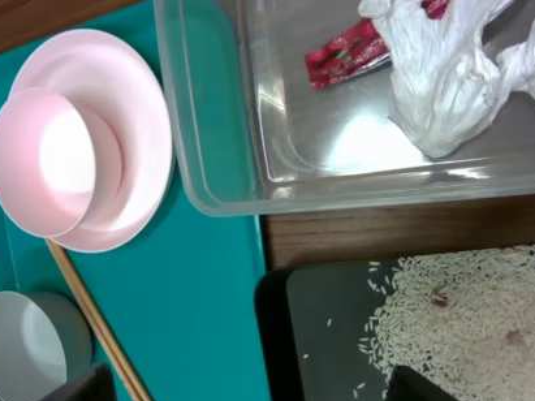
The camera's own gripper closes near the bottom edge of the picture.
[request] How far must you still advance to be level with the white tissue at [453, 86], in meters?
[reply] 0.160m
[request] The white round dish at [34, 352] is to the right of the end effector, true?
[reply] no
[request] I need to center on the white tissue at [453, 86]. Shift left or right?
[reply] right
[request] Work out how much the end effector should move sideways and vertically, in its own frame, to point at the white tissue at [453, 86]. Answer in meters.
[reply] 0.106m right and 0.049m up
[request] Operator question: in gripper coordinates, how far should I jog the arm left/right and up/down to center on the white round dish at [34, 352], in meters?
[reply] 0.224m left and 0.222m down
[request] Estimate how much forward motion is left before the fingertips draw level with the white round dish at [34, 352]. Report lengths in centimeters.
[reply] 27.0cm
